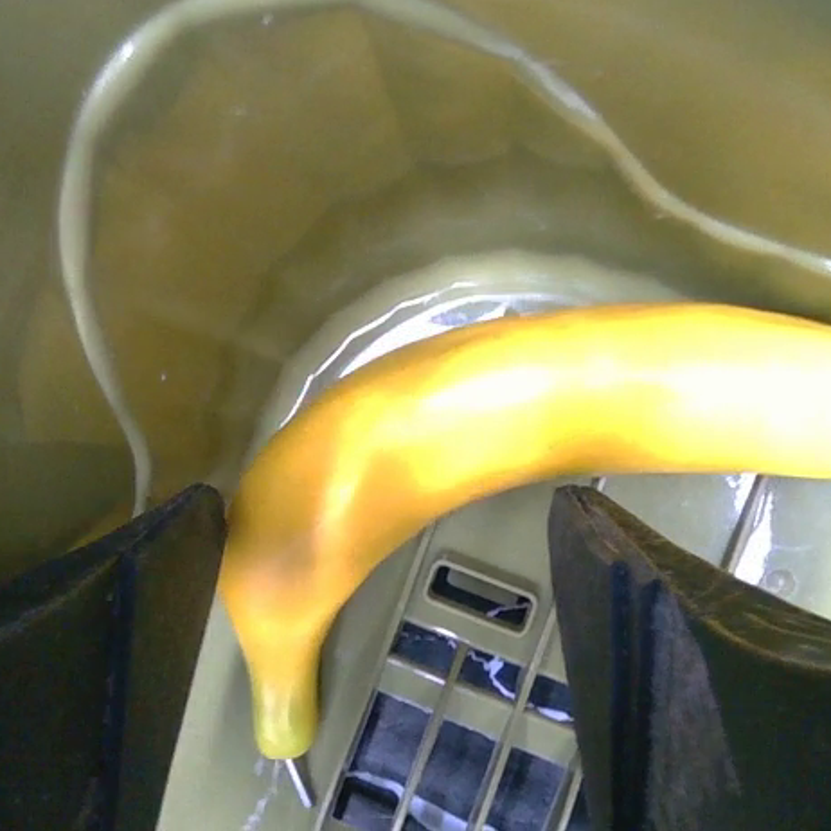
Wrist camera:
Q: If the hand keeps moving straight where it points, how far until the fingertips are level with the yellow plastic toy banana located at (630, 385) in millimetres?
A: 7 millimetres
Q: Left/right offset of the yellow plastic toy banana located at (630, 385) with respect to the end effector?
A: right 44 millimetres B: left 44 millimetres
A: A
